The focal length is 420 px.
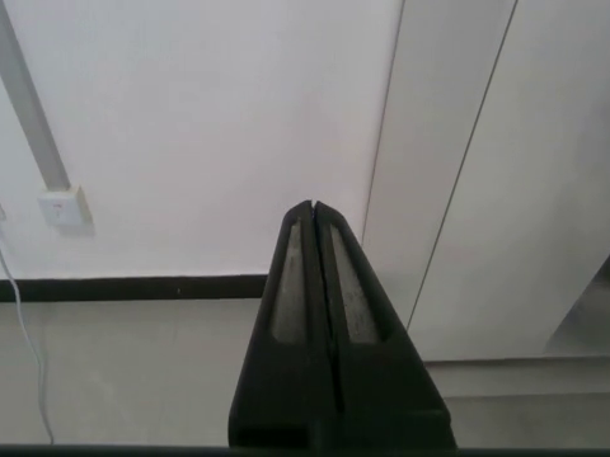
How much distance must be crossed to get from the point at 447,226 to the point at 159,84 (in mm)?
381

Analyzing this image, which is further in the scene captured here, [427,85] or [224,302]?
[224,302]

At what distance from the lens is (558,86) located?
34.0cm

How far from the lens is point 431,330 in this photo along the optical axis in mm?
531

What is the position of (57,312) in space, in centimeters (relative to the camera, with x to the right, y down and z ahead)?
(-42.7, 14.6, 68.0)

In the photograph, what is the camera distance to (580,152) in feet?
1.25

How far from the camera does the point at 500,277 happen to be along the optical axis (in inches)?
18.70

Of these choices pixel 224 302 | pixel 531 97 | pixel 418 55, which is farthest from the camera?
pixel 224 302

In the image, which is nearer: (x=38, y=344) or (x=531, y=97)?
(x=531, y=97)

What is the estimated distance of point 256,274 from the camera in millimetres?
705

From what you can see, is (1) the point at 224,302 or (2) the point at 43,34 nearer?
(2) the point at 43,34

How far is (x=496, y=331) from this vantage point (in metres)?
0.55

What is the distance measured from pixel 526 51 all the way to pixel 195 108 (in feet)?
1.24

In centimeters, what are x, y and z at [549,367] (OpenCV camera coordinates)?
(40.4, 23.1, 70.3)

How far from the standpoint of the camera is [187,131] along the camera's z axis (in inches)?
21.55

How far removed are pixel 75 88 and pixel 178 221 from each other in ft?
0.75

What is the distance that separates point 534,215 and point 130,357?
0.59m

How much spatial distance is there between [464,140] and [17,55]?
1.640ft

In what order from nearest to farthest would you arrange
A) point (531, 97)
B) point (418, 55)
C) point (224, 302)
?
point (531, 97) < point (418, 55) < point (224, 302)

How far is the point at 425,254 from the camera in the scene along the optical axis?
0.45 m

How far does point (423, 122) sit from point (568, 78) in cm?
12.9

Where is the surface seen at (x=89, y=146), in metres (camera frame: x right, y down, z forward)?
(-0.293, -0.111, 0.541)

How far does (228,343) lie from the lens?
67.4cm
